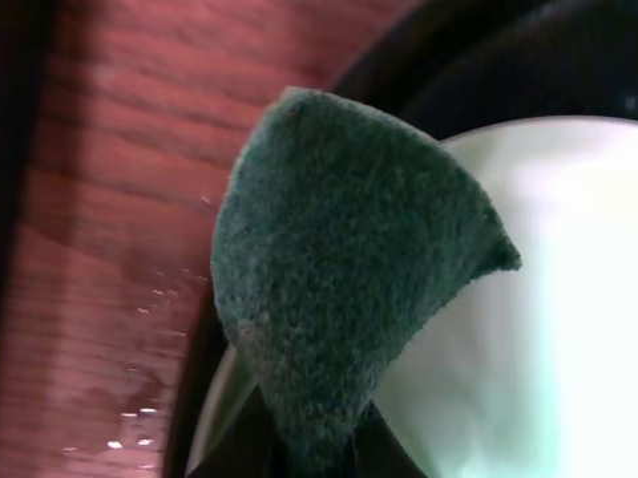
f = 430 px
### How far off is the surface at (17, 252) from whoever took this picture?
11.2 cm

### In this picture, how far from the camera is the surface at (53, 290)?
11.2 cm

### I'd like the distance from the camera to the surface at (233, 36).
12.4 cm

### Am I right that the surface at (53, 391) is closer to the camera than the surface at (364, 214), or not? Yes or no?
No

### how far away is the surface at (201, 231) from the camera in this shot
11.8 cm

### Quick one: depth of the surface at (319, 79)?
12.6 cm

